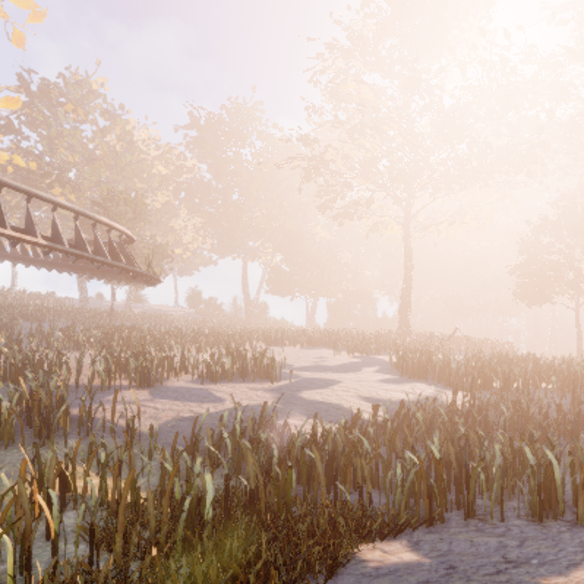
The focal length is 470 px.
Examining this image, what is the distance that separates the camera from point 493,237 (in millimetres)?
62876

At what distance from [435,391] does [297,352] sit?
1279 cm

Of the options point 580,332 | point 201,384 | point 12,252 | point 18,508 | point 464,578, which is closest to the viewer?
point 464,578

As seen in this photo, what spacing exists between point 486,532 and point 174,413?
29.2 feet

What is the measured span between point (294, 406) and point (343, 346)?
18657 millimetres

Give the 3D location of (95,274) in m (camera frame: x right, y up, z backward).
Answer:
(-10.71, 0.78, -27.30)

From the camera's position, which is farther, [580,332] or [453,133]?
[580,332]

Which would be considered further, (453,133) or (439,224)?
(439,224)

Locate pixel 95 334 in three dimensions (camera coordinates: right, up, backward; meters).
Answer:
(-11.57, -2.73, -29.08)

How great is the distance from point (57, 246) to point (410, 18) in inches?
1065

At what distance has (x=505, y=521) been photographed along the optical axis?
248 inches

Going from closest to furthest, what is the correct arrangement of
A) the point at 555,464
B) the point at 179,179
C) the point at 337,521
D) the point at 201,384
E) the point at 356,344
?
the point at 337,521, the point at 555,464, the point at 201,384, the point at 356,344, the point at 179,179

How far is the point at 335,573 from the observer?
431cm

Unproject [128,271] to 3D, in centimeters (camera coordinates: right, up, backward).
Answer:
(-597, 64, -1818)

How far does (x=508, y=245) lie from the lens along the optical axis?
177 ft

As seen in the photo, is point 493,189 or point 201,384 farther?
point 493,189

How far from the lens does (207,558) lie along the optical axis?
463 centimetres

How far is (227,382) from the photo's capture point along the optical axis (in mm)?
17460

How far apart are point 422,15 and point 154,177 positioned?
37.8 meters

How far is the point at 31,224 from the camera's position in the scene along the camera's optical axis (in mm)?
15987

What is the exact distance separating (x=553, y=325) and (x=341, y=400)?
168 ft

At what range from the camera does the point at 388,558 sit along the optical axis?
5.10m

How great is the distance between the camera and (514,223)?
56.8 meters
